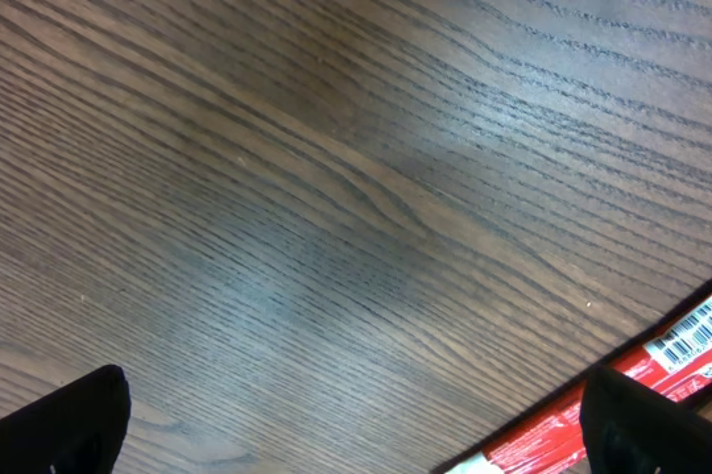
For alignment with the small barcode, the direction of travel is right.
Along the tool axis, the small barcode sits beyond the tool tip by 61 millimeters.
